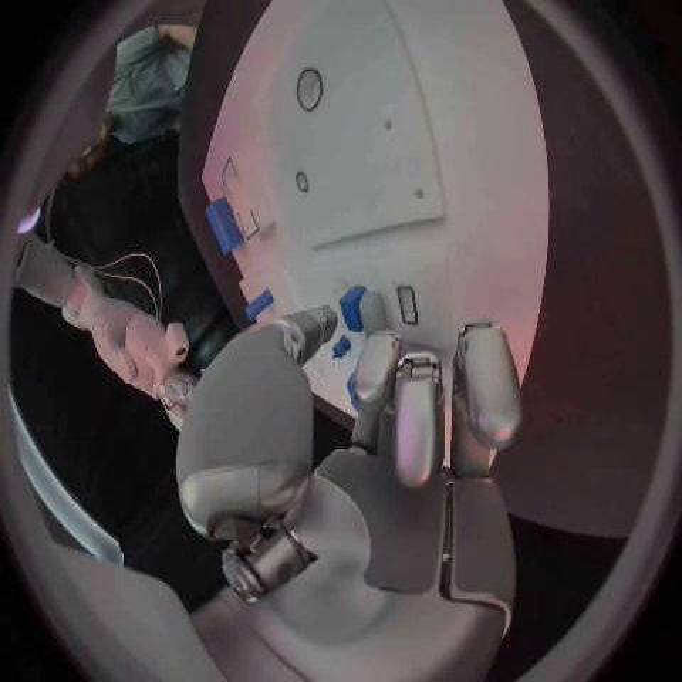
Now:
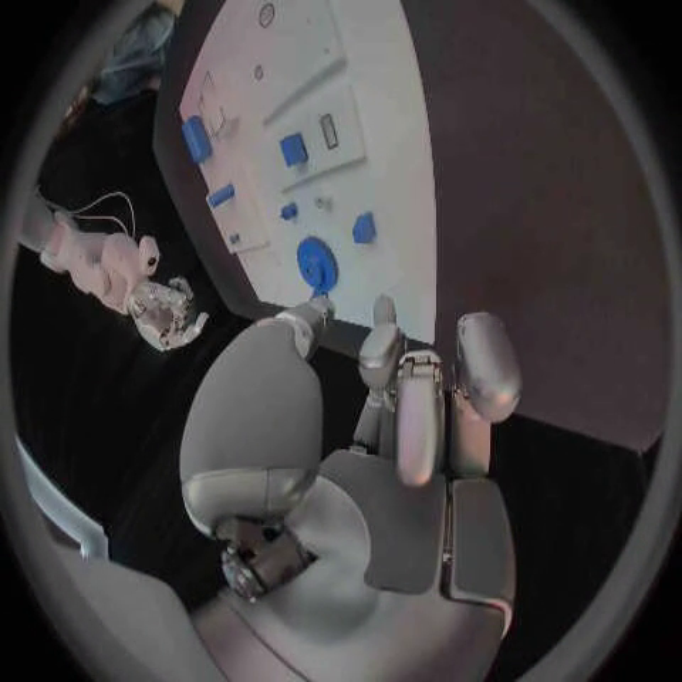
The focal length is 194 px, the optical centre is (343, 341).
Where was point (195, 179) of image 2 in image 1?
[226, 256]
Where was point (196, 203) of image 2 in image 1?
[229, 277]
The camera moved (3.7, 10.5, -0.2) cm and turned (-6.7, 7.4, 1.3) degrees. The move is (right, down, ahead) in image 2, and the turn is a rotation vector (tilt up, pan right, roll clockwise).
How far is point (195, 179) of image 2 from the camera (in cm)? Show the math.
In image 1: (226, 256)
Lens distortion: too large to triangulate
Estimated depth ≈ 27.2 cm
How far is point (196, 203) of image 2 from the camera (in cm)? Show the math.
In image 1: (229, 277)
Lens distortion: too large to triangulate
Estimated depth ≈ 32.4 cm
